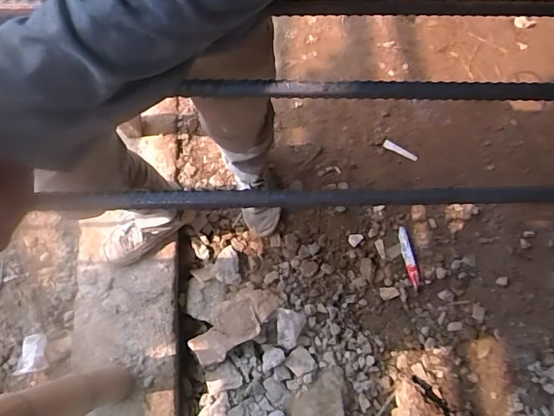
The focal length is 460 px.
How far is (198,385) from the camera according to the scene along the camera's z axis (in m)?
1.153

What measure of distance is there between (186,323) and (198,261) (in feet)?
0.537

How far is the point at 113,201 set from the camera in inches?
12.23

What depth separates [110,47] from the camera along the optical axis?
26.2 cm

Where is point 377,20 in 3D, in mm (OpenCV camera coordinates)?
(298, -554, 1359)

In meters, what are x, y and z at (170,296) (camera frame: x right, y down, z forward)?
(-0.259, 0.217, 1.132)

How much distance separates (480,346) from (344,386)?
350mm

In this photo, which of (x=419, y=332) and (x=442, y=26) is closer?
(x=419, y=332)

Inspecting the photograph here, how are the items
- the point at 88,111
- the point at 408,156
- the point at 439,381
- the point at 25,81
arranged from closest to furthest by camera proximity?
the point at 25,81
the point at 88,111
the point at 439,381
the point at 408,156

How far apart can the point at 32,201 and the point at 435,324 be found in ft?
3.482

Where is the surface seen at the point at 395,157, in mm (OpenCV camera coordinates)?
(332, -140, 1279)

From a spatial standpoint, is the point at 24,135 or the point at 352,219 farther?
the point at 352,219

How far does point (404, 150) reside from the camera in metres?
1.270

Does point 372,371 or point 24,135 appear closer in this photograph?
point 24,135

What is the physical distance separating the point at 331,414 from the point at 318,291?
296 mm

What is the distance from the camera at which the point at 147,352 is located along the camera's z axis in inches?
43.56

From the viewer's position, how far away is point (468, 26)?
1.402 meters

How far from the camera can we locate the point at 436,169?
1.252 m

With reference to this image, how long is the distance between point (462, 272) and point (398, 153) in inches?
14.19

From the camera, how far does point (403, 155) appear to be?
127.5 centimetres

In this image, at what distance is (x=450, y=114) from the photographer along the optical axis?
1.297 m

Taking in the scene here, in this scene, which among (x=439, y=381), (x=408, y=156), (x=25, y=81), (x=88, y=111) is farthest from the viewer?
(x=408, y=156)

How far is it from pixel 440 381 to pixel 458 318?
16.2 cm
